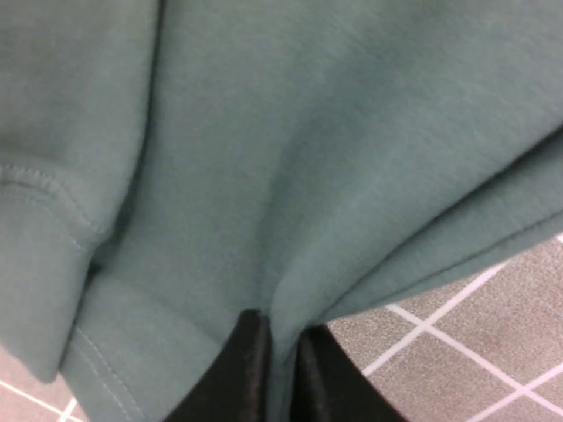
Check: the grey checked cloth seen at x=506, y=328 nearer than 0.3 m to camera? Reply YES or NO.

YES

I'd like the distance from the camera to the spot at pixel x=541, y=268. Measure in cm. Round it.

approximately 15 cm

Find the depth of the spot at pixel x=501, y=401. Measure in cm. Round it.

approximately 18 cm

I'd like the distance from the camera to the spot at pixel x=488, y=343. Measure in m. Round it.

approximately 0.17 m

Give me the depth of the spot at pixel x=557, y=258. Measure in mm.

approximately 145 mm

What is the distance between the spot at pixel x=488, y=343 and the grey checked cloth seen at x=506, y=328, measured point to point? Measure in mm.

approximately 8 mm

